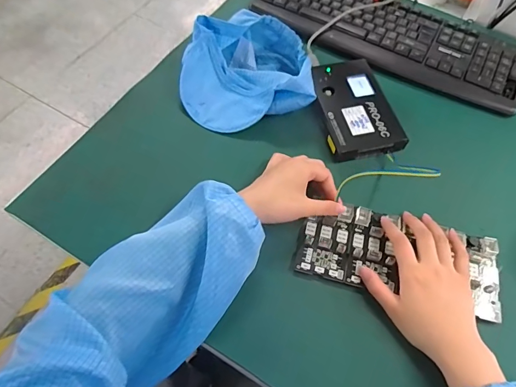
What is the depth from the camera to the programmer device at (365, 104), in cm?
54.7
